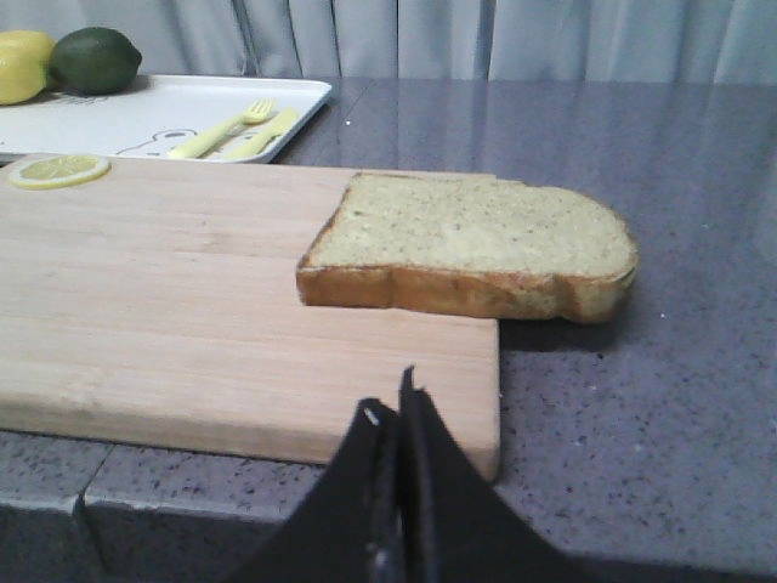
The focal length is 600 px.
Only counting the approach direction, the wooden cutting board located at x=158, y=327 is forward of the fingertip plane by 12.2 centimeters.
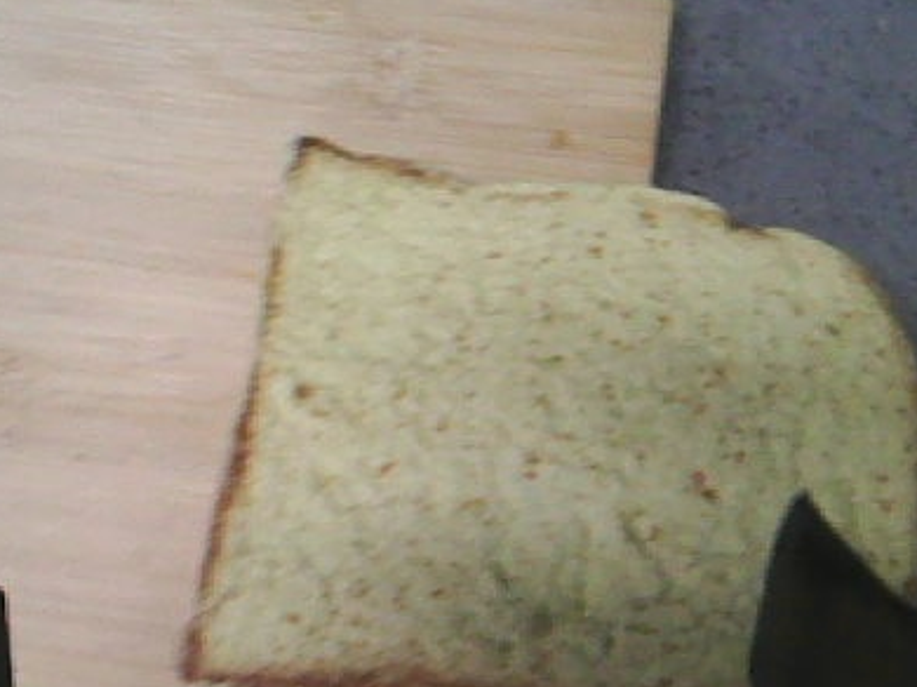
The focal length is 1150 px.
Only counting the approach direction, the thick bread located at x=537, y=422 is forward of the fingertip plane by 12.5 centimeters.
